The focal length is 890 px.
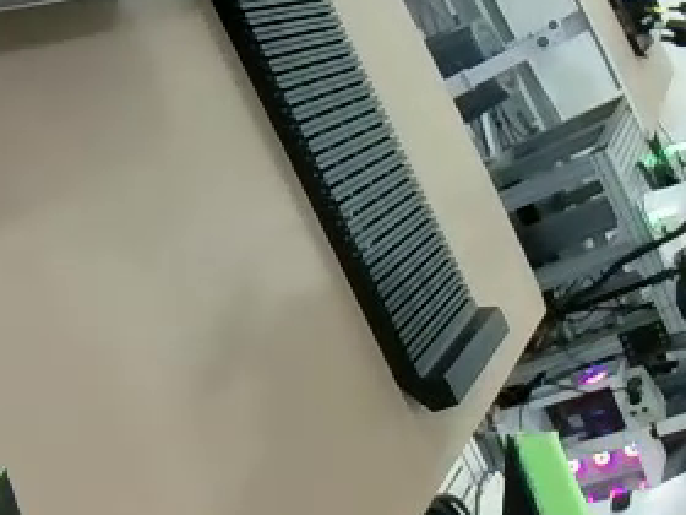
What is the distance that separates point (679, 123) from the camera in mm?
3433

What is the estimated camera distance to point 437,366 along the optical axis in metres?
0.813

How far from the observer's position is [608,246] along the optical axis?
2.613 metres

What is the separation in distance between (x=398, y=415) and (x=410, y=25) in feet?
1.787

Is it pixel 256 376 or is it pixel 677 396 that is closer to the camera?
pixel 256 376

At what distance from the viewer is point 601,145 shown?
2570 mm

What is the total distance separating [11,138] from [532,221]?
245.6 centimetres

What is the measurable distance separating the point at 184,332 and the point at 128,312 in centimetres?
5.1

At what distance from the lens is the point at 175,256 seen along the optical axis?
24.17 inches

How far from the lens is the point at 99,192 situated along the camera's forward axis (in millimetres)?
573

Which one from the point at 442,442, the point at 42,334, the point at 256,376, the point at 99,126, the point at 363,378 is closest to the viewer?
the point at 42,334

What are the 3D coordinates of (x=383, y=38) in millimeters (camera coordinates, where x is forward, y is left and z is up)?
(1032, -51, 258)

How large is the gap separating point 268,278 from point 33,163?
0.224m

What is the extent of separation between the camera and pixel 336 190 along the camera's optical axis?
2.593ft

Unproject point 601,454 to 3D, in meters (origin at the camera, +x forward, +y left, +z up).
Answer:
(2.956, -0.904, -0.681)

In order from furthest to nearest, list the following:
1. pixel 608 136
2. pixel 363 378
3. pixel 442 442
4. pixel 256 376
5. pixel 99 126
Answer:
1. pixel 608 136
2. pixel 442 442
3. pixel 363 378
4. pixel 256 376
5. pixel 99 126

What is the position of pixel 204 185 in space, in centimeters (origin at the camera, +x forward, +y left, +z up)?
(66.9, 10.5, 5.5)

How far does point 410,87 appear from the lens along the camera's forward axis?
104.6 centimetres

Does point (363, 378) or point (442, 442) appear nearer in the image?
point (363, 378)

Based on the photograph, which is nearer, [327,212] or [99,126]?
[99,126]

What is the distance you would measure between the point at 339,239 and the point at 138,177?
23.0 centimetres

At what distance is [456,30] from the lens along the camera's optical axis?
373.4 cm

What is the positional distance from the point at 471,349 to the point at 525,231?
2.041 metres
